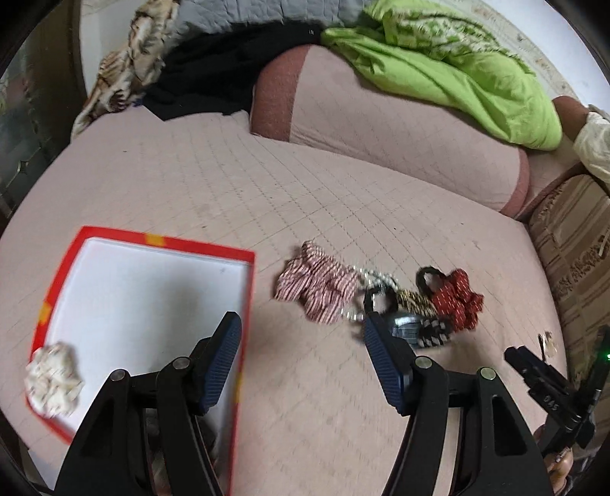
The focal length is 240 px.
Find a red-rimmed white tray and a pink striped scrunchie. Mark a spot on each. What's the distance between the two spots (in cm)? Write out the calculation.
Red-rimmed white tray: pixel (132, 302), depth ≈ 20.6 cm
Pink striped scrunchie: pixel (314, 277), depth ≈ 24.7 cm
Gap in the image plane ≈ 20.3 cm
Depth gap = 24.7 - 20.6 = 4.1 cm
Total distance = √(gap in the image plane² + depth gap²) = √(20.3² + 4.1²) = 20.7 cm
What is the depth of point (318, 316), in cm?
24.5
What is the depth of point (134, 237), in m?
0.231
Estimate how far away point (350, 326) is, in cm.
25.1
